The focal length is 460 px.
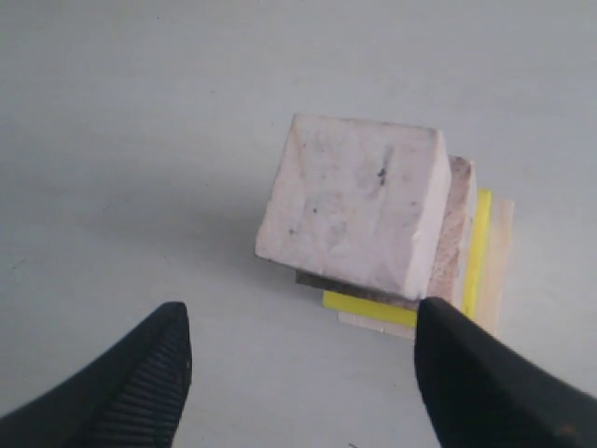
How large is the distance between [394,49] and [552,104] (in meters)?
0.124

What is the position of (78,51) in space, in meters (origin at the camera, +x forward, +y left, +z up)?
(0.522, 0.245, 0.173)

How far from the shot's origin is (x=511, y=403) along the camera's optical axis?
7.1 centimetres

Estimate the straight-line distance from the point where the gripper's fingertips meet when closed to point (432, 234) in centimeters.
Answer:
4.4

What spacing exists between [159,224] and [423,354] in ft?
1.209

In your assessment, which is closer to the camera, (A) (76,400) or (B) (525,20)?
(A) (76,400)

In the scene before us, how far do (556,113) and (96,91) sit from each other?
435mm

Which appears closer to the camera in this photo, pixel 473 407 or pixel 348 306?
pixel 473 407

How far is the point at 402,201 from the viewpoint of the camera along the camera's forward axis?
0.361ft

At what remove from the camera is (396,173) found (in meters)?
0.112

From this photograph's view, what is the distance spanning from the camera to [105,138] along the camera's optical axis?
0.477m

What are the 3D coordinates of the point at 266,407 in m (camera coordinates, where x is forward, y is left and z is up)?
(0.346, 0.023, -0.151)

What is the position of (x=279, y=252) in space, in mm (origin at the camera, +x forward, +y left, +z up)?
(118, 4, -12)

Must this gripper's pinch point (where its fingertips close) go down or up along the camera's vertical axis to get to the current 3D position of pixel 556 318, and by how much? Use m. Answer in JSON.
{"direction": "down", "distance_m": 0.036}

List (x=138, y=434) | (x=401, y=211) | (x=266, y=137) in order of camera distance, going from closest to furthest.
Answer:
(x=138, y=434) → (x=401, y=211) → (x=266, y=137)

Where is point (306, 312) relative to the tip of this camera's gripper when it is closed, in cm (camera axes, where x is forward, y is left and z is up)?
(23.0, -0.6, -4.8)

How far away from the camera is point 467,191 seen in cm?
14.2

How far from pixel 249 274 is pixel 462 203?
0.849 feet

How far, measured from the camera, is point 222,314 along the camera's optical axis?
107 millimetres

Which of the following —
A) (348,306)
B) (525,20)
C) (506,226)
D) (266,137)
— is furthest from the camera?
(266,137)

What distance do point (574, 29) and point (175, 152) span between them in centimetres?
33.6

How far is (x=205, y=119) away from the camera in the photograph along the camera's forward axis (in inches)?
17.00

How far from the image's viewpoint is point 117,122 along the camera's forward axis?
47.5 cm

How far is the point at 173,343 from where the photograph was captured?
9.5cm

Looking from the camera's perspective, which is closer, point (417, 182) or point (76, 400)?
point (76, 400)

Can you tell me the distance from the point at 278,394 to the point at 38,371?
250mm

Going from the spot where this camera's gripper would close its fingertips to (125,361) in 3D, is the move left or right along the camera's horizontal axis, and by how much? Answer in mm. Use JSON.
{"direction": "left", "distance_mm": 33}
